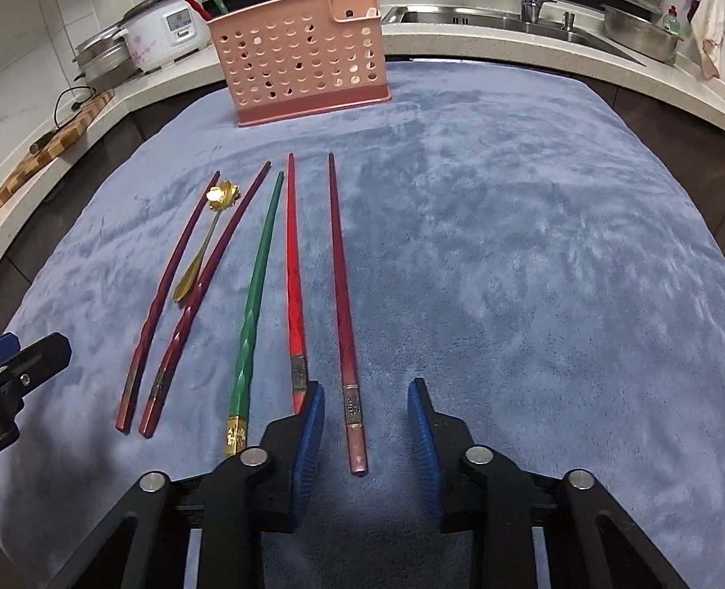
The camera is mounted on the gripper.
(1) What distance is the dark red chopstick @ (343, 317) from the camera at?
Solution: about 6.8 inches
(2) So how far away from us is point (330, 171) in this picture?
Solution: about 10.1 inches
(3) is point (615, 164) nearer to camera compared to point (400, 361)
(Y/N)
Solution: N
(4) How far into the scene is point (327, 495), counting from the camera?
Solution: about 4.9 inches
